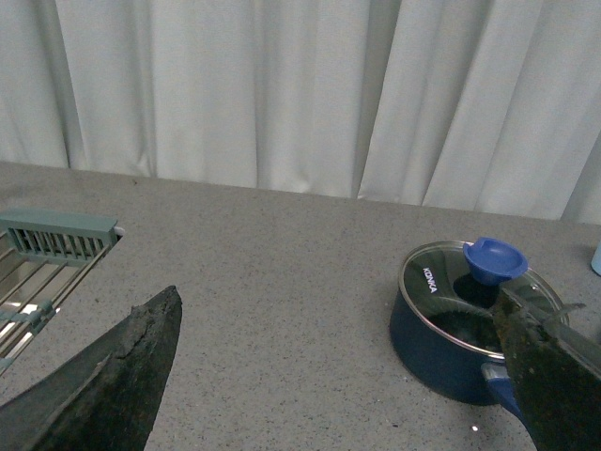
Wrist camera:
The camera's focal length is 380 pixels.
Quick one: fingertip distance to the pot at <441, 352>, in meters? Tell me briefly.
=> My estimate: 0.294m.
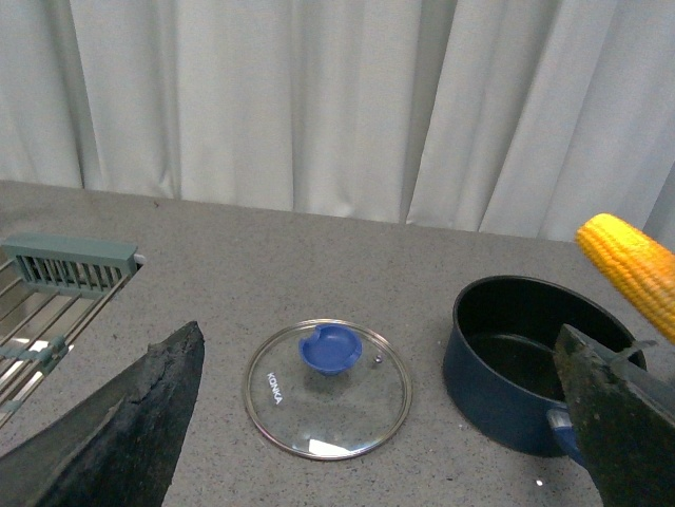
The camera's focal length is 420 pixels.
Quick one: fingertip distance to the pot at <527, 364>, in meters? Tell me briefly.
=> My estimate: 0.424m.
